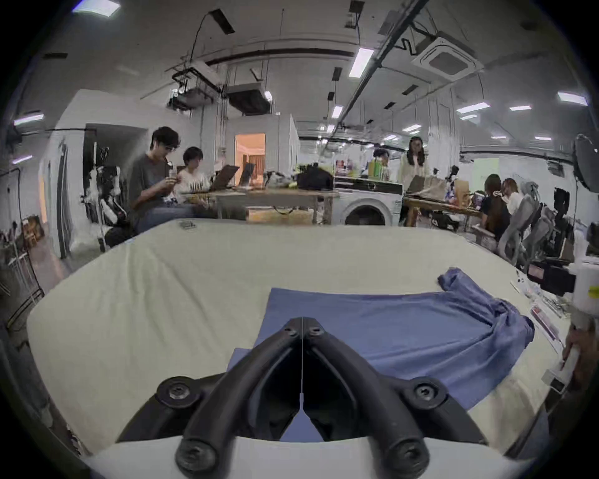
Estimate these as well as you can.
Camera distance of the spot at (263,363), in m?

0.07 metres

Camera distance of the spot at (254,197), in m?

1.17 metres

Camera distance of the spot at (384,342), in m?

0.25 metres

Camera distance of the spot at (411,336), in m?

0.26 metres

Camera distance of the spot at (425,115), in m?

4.58 metres

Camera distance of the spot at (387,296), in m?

0.37 metres

